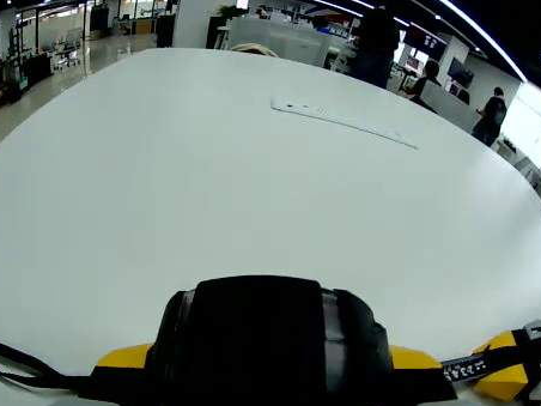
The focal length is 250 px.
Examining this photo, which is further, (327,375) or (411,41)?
(411,41)

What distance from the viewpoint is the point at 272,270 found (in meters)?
0.166

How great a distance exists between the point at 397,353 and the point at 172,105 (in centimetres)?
38.4

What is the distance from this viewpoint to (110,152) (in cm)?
22.9

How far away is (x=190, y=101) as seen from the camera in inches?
14.15

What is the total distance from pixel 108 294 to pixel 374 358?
0.148 metres

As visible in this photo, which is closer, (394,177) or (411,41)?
(394,177)

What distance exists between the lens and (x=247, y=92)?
42.9 cm

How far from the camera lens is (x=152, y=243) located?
0.528 feet

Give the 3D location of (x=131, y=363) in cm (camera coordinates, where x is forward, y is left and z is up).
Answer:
(7.1, 5.5, -5.9)

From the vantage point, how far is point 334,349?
0.191ft

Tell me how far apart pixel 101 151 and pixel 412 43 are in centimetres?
372.9

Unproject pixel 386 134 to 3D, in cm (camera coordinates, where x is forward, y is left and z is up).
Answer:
(43.4, -21.6, 13.5)

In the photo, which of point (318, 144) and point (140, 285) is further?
point (318, 144)

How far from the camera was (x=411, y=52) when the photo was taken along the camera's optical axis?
8.616 ft

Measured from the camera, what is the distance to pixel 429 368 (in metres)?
0.069

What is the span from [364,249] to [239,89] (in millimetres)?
378

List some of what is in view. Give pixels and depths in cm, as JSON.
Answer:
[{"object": "black tape measure", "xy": [255, 331], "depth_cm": 5.9}]
